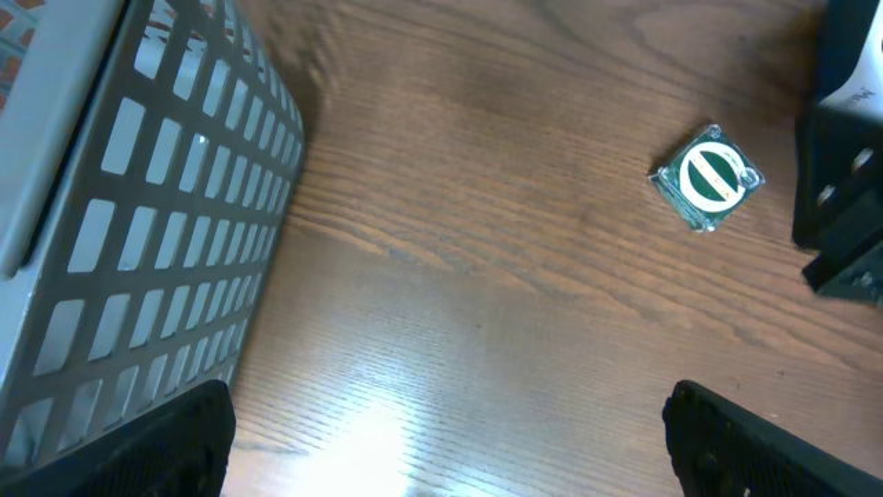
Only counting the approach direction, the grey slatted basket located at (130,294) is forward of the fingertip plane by 88 mm.
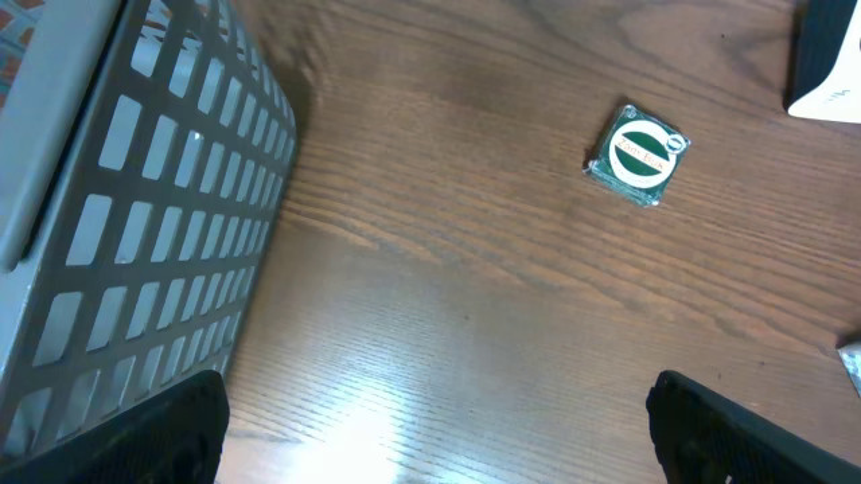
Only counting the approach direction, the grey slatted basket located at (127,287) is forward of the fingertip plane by 88 mm.
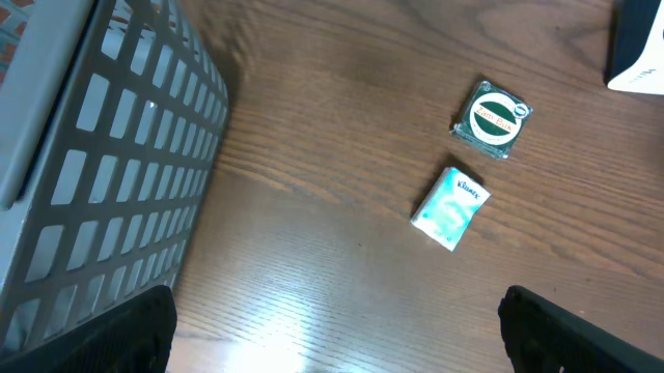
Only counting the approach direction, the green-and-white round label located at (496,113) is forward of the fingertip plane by 286 mm.
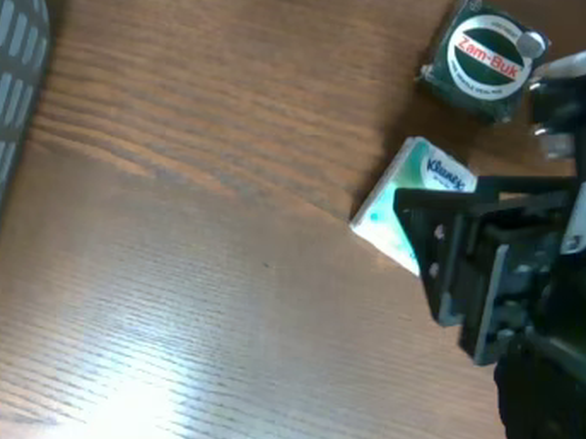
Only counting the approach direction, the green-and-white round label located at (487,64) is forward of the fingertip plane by 283 mm.
